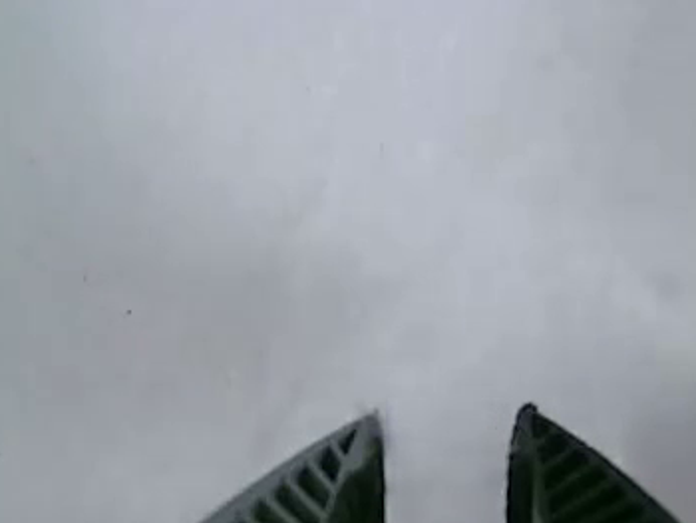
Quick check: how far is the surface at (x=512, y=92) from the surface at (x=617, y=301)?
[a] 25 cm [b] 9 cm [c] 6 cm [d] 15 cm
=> [c] 6 cm
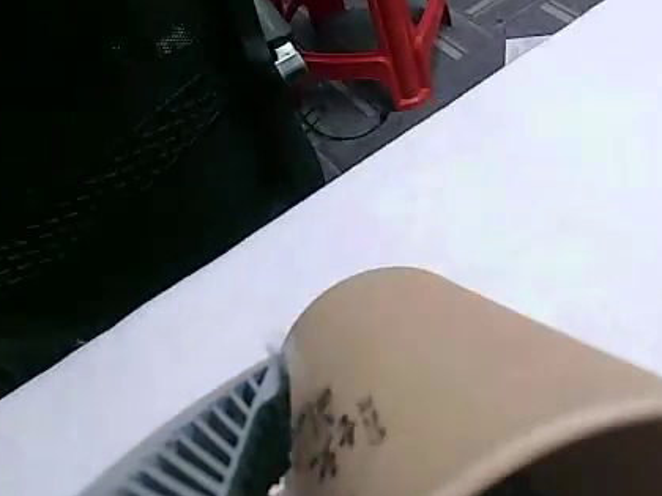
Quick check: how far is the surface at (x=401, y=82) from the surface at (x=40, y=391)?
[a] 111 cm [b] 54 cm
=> [a] 111 cm
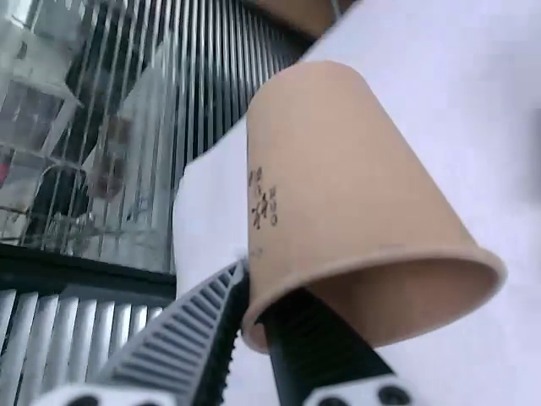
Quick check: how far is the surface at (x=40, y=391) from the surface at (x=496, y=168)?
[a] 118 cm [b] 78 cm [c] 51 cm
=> [c] 51 cm
